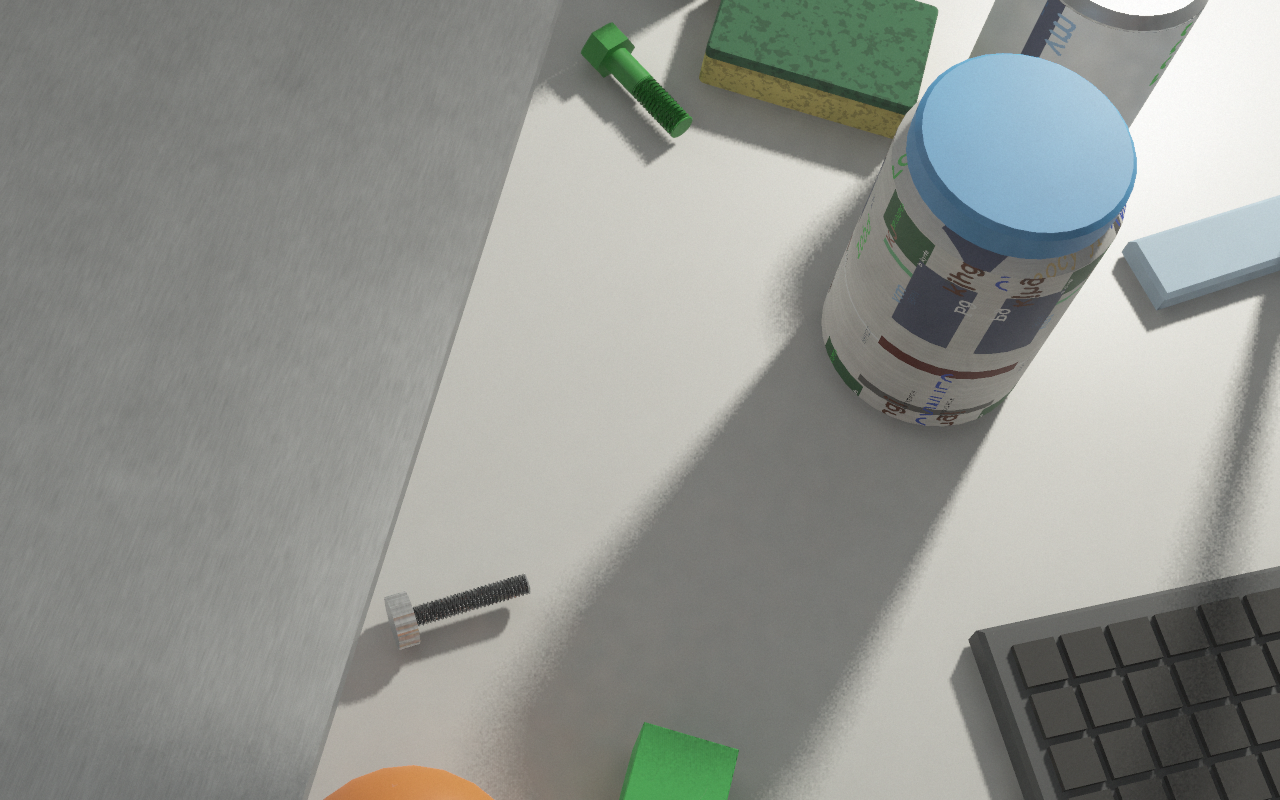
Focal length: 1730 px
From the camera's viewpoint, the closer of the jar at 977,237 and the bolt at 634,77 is the jar.
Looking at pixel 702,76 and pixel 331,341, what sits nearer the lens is pixel 702,76.
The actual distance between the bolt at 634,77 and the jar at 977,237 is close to 20.9 cm.
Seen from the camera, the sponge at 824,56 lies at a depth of 72.9 cm.
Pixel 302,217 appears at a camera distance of 142.2 cm.
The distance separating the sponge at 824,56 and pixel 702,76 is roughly 5.3 cm.
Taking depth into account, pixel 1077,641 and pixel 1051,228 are 15.9 cm apart.
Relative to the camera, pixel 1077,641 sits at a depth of 62.8 cm.
